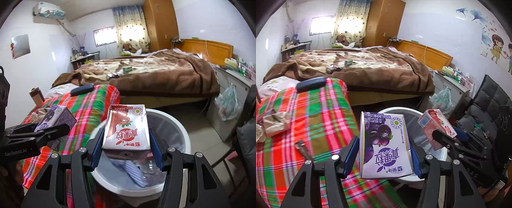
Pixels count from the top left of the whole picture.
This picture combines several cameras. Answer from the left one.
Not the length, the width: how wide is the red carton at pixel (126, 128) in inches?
1.9 inches
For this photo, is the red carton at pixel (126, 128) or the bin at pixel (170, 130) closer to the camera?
the red carton
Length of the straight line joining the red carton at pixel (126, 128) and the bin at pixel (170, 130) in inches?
7.3 inches
